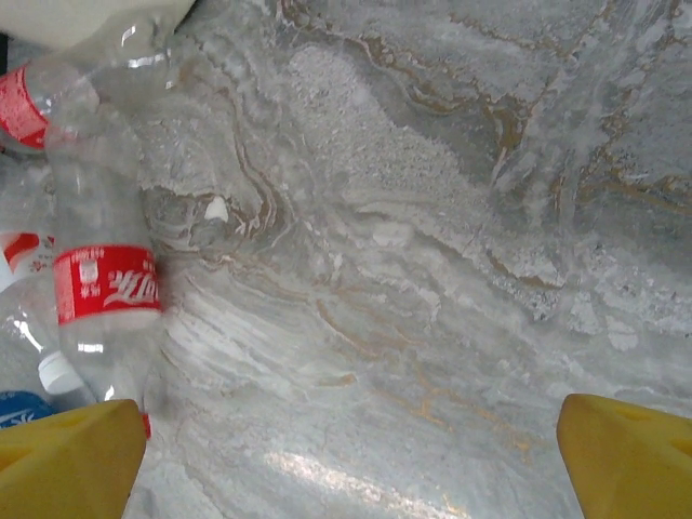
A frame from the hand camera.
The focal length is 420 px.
Could you estimate how far the red-labelled bottle at pixel column 103, row 280 is from the camera, in cm?
26.5 centimeters
farther from camera: point column 482, row 178 or point column 112, row 222?
point column 112, row 222
Point column 576, row 202 further away than point column 14, row 328?
no
In this picture, how far from the camera is point column 648, row 78, in cm?
20.4 centimeters
Tell me which of point column 624, row 367 and point column 364, row 177 is more distant from the lens.
point column 364, row 177
